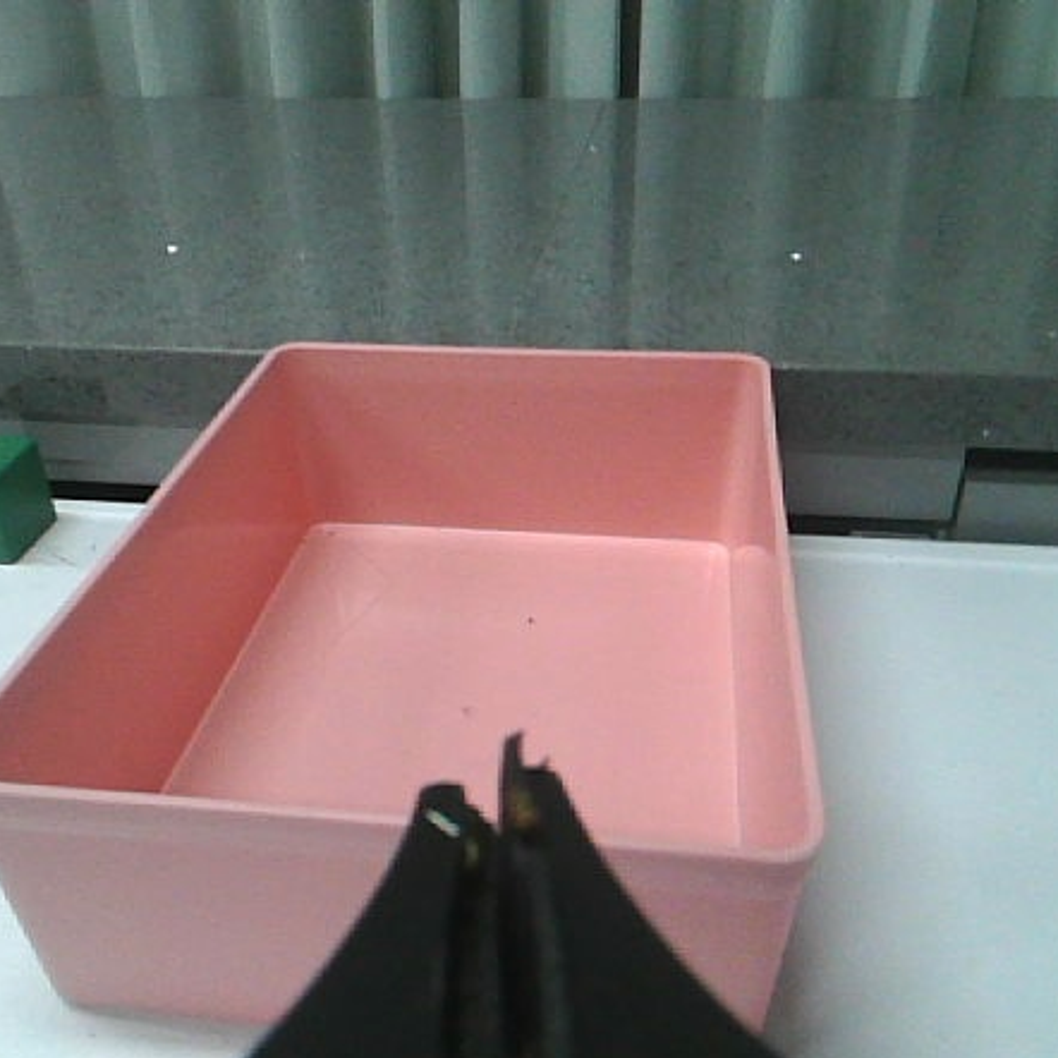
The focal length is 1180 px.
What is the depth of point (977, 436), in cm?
56.0
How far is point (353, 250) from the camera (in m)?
0.737
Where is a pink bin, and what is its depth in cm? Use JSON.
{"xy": [417, 551], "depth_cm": 59.6}
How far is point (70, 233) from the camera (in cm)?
77.9
